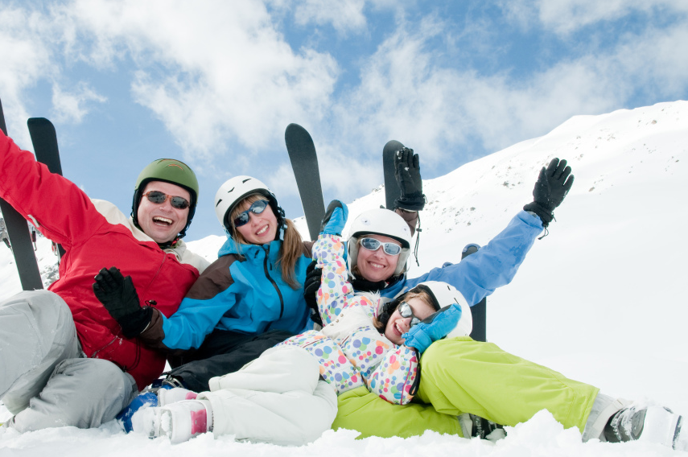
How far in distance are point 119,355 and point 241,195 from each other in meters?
1.33

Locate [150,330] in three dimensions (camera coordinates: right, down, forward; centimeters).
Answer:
(-111, 58, 236)

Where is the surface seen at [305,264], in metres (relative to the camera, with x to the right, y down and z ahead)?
(-0.29, 0.27, 3.16)

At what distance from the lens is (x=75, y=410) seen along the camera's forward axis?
185cm

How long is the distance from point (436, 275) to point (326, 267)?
968 millimetres

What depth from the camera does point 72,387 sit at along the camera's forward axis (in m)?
1.89

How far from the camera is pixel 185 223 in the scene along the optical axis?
10.6 ft

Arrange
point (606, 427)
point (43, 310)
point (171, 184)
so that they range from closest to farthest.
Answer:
point (606, 427)
point (43, 310)
point (171, 184)

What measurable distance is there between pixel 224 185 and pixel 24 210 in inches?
50.7

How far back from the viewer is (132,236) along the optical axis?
8.97ft

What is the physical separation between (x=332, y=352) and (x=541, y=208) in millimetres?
2183

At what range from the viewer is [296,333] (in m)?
3.03

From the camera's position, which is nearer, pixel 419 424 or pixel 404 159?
pixel 419 424

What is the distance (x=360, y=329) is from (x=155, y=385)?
1.15 meters

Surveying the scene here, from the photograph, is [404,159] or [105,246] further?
[404,159]

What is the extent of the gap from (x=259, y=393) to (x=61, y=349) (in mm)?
1019

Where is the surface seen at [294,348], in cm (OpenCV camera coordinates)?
(-24, 58, 200)

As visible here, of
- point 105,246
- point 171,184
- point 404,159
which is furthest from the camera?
point 404,159

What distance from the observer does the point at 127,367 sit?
2444 millimetres

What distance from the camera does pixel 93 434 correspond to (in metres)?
1.72

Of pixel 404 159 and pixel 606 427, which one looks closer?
pixel 606 427

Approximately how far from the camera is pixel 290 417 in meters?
1.74

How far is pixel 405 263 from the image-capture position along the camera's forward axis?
3287 millimetres
